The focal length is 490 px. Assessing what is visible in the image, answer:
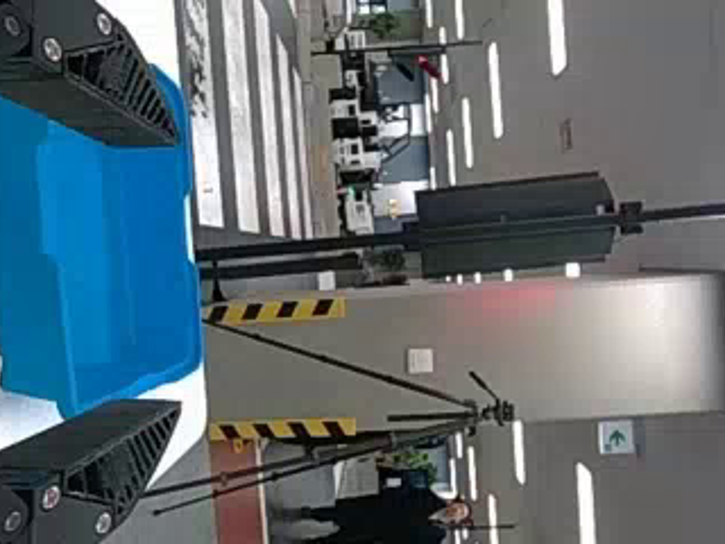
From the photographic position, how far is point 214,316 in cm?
266.9

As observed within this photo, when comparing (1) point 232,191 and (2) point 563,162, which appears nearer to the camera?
(1) point 232,191

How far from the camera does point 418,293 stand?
2.588 metres

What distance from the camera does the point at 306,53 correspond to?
22.127ft

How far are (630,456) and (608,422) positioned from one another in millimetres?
357

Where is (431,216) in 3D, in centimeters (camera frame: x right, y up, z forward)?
(25.6, 20.8, 184.3)

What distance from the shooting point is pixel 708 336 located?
2.468 meters

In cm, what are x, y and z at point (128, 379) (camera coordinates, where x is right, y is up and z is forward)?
(-21.5, -9.9, 44.5)

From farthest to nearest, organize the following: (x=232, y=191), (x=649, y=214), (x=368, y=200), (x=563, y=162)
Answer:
(x=368, y=200)
(x=563, y=162)
(x=232, y=191)
(x=649, y=214)

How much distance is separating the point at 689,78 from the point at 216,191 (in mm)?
2795

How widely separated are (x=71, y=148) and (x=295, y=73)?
20.659 feet

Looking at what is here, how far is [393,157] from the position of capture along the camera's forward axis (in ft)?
28.140

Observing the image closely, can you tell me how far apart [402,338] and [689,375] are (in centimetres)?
145.2

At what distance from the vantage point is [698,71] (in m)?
2.609

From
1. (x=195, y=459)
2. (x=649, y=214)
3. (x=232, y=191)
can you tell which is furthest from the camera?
(x=232, y=191)

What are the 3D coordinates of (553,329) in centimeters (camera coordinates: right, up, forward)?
(97.4, -29.5, 252.3)

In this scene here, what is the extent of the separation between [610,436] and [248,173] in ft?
10.814

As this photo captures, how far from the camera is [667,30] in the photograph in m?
2.876

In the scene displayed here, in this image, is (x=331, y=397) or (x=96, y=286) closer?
(x=96, y=286)

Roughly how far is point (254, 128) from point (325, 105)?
3689 mm

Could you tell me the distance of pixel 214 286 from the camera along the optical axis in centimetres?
280.3

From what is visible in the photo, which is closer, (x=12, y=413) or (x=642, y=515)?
(x=12, y=413)

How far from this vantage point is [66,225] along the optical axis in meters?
0.460
